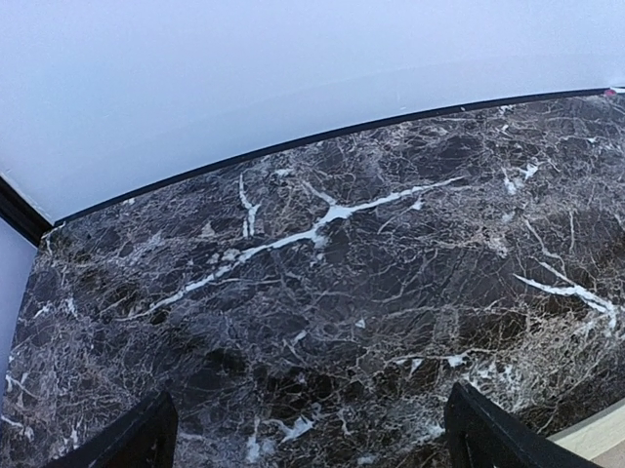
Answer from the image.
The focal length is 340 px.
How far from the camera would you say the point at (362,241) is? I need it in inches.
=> 8.8 inches
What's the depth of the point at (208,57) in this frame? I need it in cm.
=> 24.6 centimeters
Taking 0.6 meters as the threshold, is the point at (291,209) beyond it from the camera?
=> No
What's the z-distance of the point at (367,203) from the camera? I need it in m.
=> 0.241 meters
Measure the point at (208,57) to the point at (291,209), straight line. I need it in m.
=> 0.148 meters
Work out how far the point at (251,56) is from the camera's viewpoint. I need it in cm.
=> 25.1 centimeters
